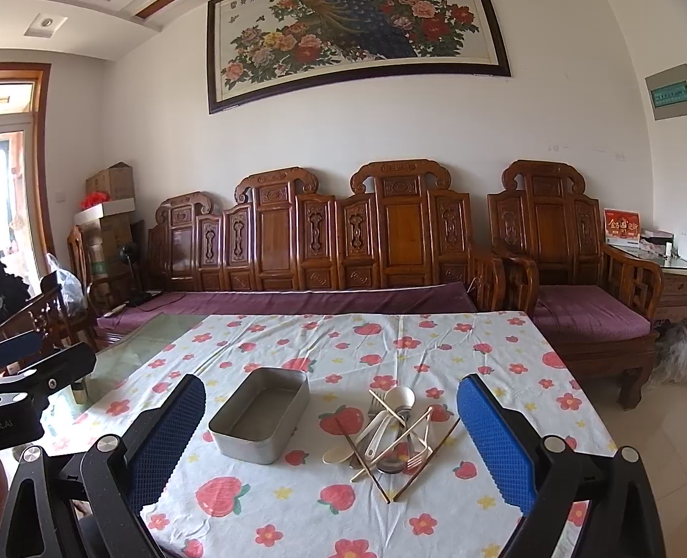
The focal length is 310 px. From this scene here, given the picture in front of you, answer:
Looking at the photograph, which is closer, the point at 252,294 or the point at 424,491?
the point at 424,491

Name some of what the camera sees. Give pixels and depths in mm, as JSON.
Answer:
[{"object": "metal tin", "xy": [260, 424], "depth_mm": 513}, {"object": "strawberry-print tablecloth", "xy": [333, 522], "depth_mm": 310}]

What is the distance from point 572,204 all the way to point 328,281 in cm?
142.7

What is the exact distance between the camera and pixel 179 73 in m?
1.644

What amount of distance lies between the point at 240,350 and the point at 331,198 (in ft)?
3.486

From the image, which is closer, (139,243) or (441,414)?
(441,414)

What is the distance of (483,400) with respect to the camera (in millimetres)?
96

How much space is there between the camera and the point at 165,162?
72.73 inches

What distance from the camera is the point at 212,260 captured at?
1824mm

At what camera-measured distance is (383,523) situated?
303mm

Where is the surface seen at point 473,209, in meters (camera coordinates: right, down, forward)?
(0.686, -0.372, 1.522)

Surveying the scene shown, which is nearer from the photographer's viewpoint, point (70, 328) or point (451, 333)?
point (451, 333)

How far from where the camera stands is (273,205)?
1.710m

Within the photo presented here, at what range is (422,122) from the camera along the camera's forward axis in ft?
4.826

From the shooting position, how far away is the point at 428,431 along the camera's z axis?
1.519 ft

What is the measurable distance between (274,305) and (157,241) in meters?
1.168

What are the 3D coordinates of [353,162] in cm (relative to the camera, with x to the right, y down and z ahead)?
(5.9, -63.3, 160.7)

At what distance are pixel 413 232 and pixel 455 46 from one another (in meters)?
1.108
